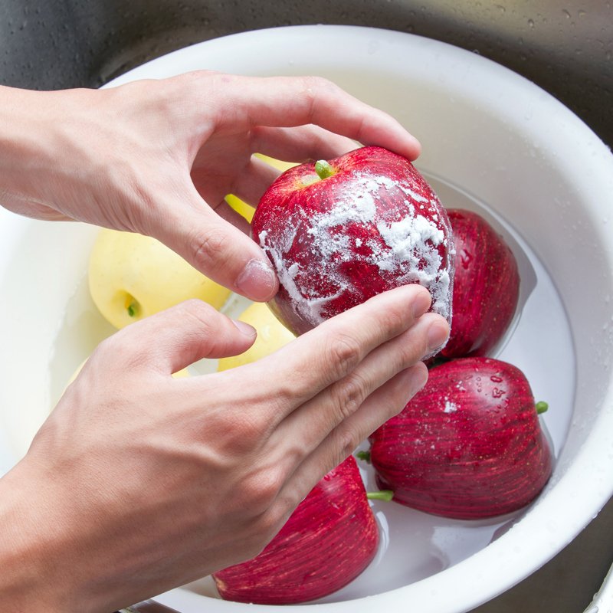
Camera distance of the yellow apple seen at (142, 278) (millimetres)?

530 millimetres

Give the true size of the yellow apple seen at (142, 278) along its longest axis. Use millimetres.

70 millimetres

